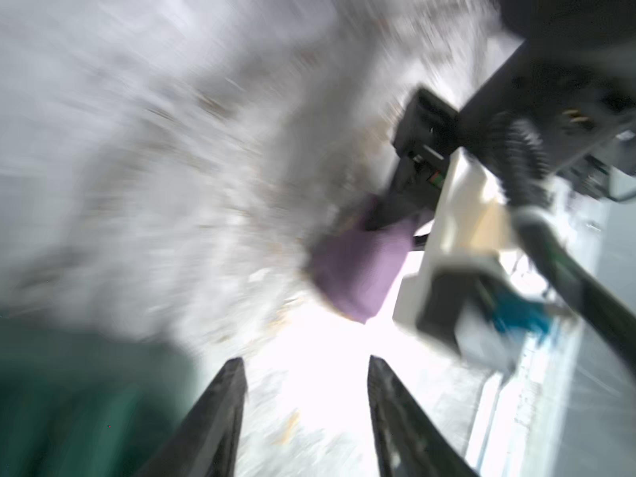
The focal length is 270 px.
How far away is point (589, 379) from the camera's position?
11.86 inches

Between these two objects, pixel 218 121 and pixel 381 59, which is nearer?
pixel 218 121

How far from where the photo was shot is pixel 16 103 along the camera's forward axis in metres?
0.192

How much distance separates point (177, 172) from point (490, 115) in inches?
8.72

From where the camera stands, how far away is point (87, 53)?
20.6 centimetres

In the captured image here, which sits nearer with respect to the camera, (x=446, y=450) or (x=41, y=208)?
(x=446, y=450)

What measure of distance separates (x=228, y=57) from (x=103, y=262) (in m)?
0.195

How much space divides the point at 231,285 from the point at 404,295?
14.7 centimetres

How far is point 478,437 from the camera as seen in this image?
0.270m

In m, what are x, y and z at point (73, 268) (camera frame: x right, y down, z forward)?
(-0.185, 0.021, 0.196)

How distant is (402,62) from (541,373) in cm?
33.4

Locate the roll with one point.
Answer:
(353, 264)

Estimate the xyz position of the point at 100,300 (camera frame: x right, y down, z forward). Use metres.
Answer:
(-0.166, 0.044, 0.199)

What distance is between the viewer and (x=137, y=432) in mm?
198

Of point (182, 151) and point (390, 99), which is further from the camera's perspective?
point (390, 99)

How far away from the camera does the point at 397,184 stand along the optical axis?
6.64 inches

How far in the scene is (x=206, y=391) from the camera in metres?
0.075

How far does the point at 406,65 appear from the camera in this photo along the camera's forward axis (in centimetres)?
27.9
